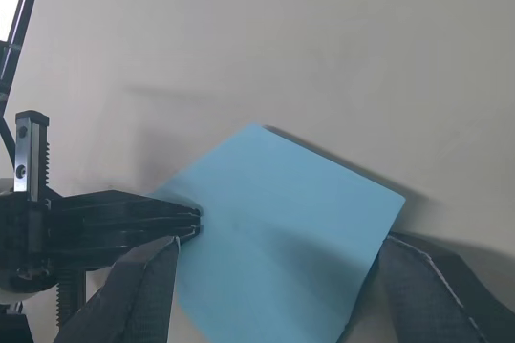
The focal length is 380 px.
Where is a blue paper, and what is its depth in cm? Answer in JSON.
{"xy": [271, 274], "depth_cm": 12.5}
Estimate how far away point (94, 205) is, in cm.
17.0
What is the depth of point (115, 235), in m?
0.164
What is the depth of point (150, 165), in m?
0.213
